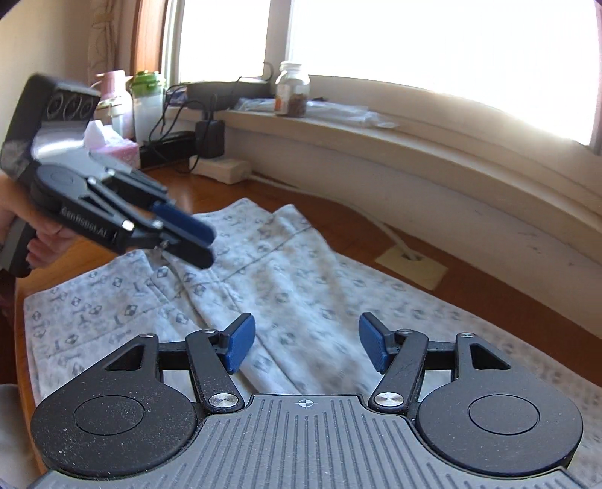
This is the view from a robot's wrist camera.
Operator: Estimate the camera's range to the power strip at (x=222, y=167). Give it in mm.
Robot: 454 mm
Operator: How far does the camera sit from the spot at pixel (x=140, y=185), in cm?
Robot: 21.5 cm
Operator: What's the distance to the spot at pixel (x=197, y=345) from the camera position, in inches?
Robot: 3.2 in
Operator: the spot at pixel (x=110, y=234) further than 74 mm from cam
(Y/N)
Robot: Y
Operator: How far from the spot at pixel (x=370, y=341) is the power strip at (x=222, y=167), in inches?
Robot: 16.9 in
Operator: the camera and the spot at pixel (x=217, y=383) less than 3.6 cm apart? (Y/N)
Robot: N
